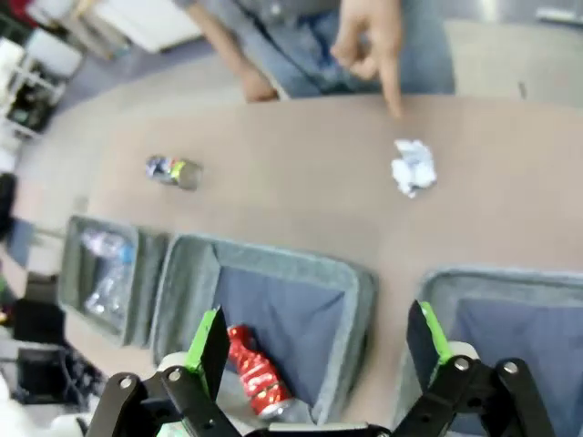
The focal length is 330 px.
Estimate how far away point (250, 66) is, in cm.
56.2
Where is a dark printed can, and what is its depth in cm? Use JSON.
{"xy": [174, 169], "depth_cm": 54.8}
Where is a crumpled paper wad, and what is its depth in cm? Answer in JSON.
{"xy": [412, 166], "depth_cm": 39.4}
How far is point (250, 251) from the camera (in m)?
0.47
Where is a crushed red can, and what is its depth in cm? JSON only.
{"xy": [256, 373], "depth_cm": 38.7}
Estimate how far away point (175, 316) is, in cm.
47.5
